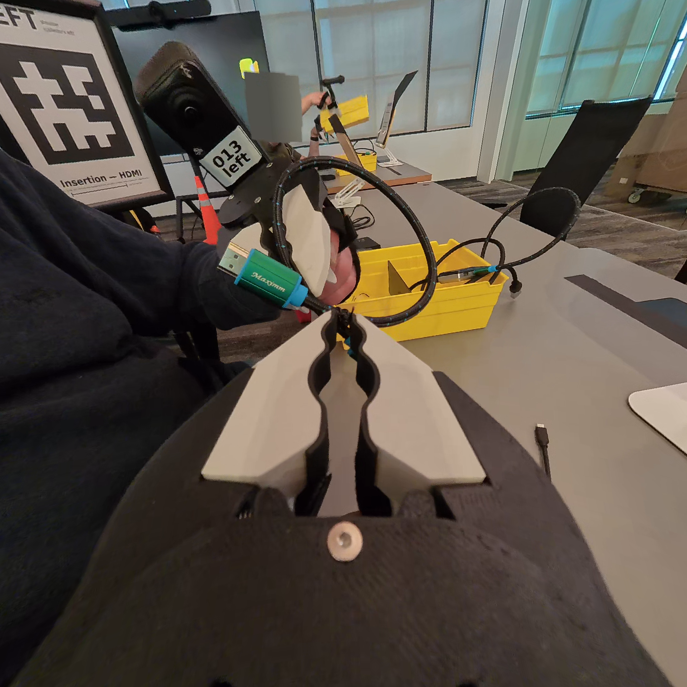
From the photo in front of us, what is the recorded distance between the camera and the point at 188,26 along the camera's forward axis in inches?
100.40

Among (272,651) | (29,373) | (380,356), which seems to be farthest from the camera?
(29,373)

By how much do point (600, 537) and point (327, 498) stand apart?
0.257 meters

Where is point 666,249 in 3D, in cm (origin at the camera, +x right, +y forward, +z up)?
(247.7, 220.9, 72.0)

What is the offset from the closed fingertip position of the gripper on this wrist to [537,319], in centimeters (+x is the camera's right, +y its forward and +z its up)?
(36.0, 38.3, 3.0)

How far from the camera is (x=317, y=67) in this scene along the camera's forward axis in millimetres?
3841

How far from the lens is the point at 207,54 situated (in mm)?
2671

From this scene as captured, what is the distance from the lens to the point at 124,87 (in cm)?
55.1

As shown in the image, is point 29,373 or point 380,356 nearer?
point 380,356

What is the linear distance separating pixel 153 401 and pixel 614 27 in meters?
6.422

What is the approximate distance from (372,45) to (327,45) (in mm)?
585

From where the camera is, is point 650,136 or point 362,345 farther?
point 650,136

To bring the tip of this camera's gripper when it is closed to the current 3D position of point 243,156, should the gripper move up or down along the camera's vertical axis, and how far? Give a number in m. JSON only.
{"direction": "up", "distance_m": 0.129}

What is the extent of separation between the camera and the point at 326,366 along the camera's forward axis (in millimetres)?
104

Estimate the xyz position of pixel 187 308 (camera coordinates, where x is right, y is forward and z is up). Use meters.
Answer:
(-0.226, 0.416, 0.050)

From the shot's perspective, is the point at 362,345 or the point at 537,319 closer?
the point at 362,345

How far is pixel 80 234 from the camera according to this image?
1.034ft

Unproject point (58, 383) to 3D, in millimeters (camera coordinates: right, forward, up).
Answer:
(-228, 231, -32)

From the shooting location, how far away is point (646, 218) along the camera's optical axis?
2.741m

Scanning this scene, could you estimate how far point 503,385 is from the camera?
0.417 metres

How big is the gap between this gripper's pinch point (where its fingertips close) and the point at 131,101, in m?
0.744

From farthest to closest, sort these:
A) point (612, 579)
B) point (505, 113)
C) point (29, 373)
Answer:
point (505, 113), point (612, 579), point (29, 373)

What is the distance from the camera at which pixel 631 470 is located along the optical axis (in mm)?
307

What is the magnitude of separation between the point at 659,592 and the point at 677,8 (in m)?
6.650

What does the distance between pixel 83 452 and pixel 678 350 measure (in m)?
0.741

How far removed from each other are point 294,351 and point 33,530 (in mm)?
218

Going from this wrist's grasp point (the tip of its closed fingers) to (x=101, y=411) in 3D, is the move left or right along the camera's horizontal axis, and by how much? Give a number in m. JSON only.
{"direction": "left", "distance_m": 0.195}
